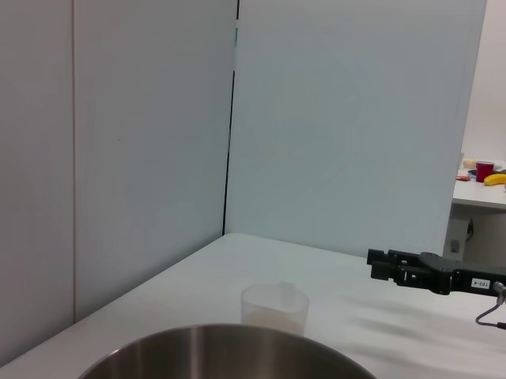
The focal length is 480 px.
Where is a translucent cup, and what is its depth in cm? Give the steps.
Pixel: (283, 302)
Endpoints: (241, 298), (307, 311)
Apparent size = sqrt((307 - 241)^2 + (311 - 298)^2) = 67 px
True size ≈ 7.0 cm
Distance = focal length * true size / apparent size = 480 * 7.0 / 67 = 50.1 cm
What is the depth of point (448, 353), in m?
0.563
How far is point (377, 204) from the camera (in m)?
0.842
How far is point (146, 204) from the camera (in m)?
0.688
